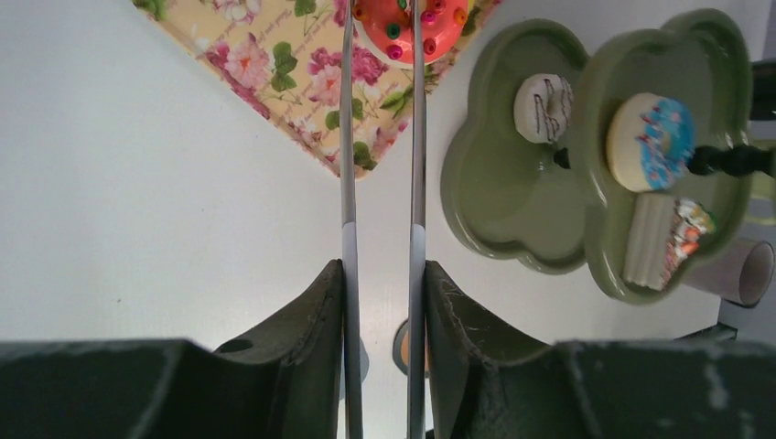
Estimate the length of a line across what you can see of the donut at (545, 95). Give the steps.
True span ≈ 6.6 cm
Edge pixels: (537, 142), (547, 74)
Apparent span = √((547 − 537)² + (142 − 74)²) = 69 px
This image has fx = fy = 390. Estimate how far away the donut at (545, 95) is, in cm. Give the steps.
Depth = focal length × true span / apparent span = 390 × 6.6 / 69 = 37.3 cm
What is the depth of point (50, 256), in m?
0.26
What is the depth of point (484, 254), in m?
0.42
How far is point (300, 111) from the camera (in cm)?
31.6
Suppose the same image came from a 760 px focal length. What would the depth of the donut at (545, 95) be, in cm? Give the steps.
Depth = focal length × true span / apparent span = 760 × 6.6 / 69 = 72.7 cm
